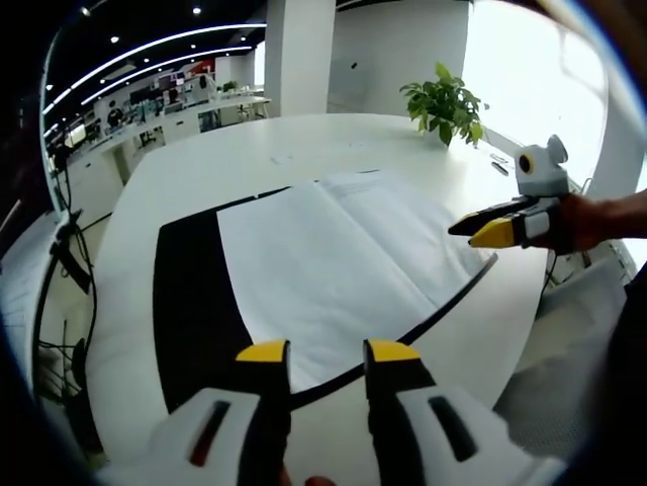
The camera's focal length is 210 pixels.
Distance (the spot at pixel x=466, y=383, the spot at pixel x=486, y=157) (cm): 116.0
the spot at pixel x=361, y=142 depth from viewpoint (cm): 63.3
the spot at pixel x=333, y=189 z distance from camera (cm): 36.8
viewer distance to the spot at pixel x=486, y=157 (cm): 83.1
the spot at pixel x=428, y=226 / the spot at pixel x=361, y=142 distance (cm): 44.4
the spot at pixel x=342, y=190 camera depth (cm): 36.7
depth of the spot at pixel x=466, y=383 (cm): 14.6
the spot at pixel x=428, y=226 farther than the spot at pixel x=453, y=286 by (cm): 8.3
